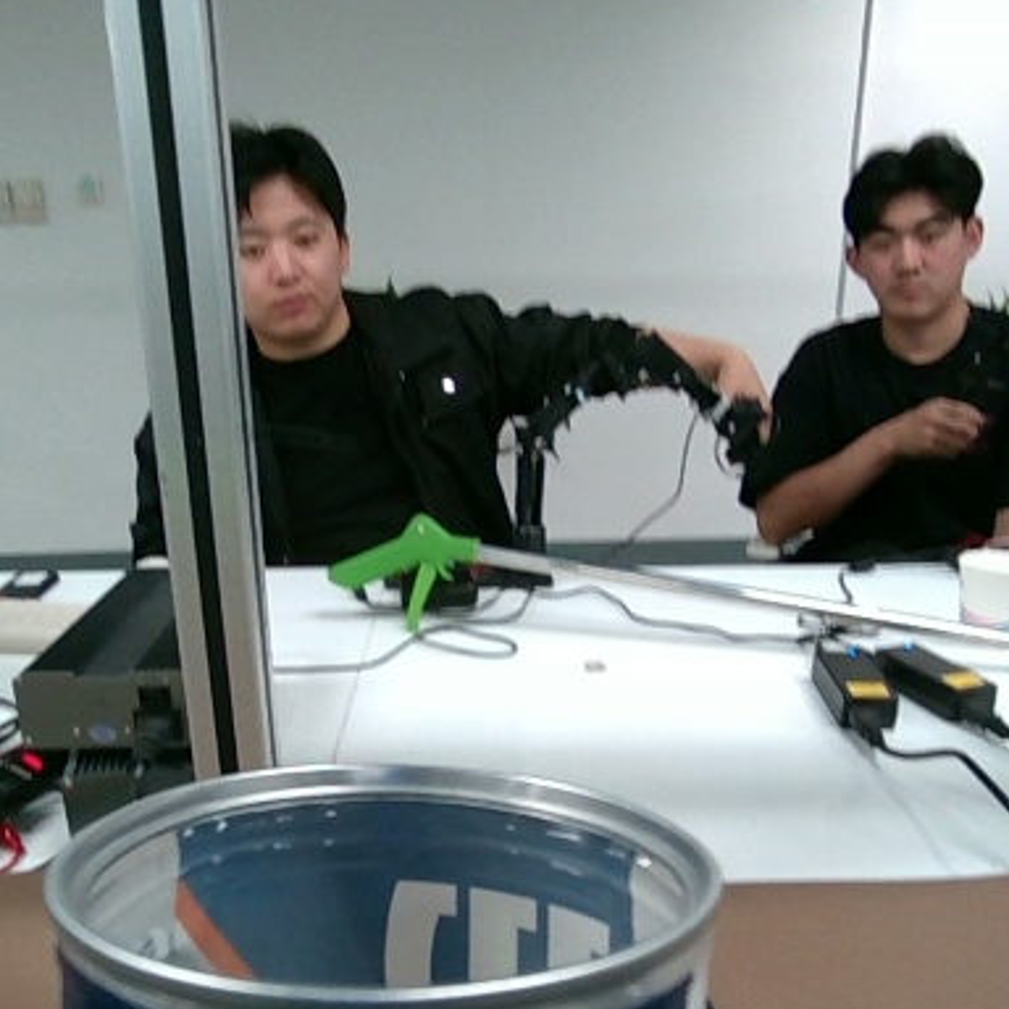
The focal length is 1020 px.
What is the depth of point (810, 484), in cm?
158.2
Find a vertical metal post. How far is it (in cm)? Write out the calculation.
Location: (161, 38)
Edge pixels: (151, 385), (245, 375)
Size in the image = √((245 − 151)² + (385 − 375)²) = 95 px
Actual size ≈ 4.3 cm
Distance from the camera = focal length × actual size ÷ size in the image = 1020 × 4.3 ÷ 95 = 46.2 cm
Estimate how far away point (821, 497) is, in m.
1.57
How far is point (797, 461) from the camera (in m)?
1.64
